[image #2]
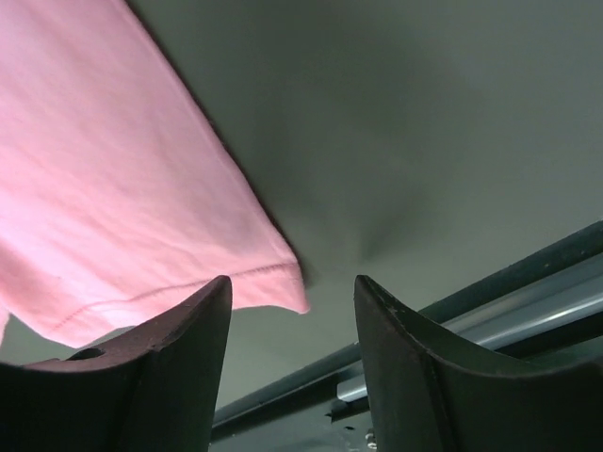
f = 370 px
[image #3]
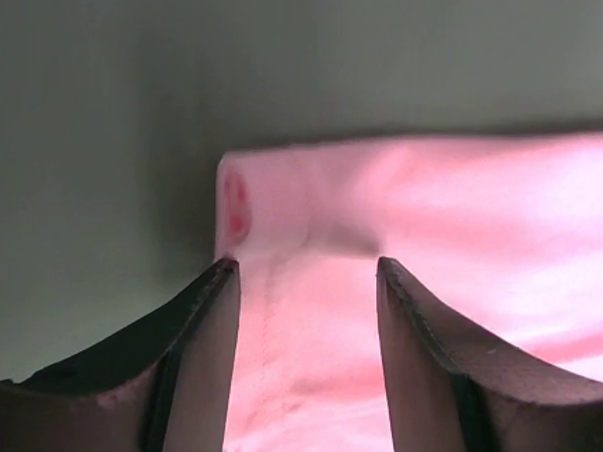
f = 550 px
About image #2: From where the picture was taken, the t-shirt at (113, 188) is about 14.4 cm away.
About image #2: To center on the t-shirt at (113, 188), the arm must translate left.
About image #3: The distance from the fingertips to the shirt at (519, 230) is 8.7 cm.
